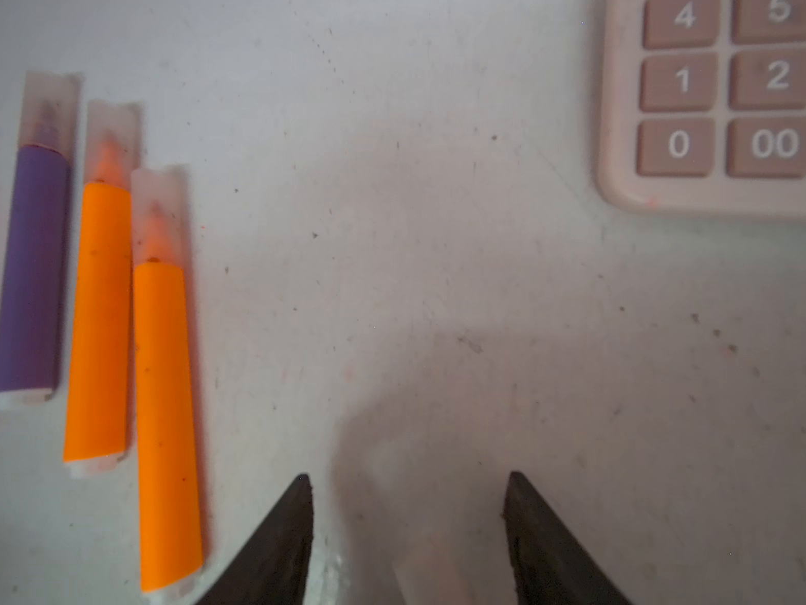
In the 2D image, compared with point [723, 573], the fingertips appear higher.
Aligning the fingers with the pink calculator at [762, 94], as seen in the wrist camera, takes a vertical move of 91 millimetres up.
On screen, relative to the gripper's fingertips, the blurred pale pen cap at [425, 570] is lower.
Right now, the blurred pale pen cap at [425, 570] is 25 millimetres from the gripper tips.
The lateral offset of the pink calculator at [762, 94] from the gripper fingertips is 95 millimetres to the right.
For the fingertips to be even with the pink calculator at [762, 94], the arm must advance 39 millimetres.
